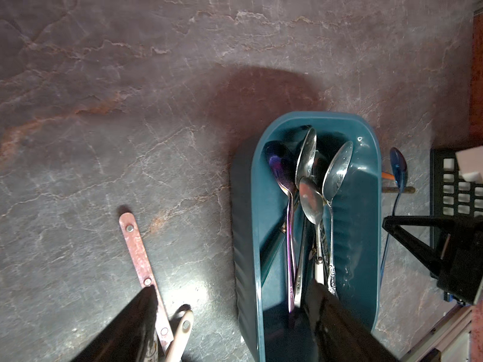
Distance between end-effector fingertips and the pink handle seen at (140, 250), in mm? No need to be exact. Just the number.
108
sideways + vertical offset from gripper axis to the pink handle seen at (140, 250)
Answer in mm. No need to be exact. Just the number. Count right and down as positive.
-77, 38
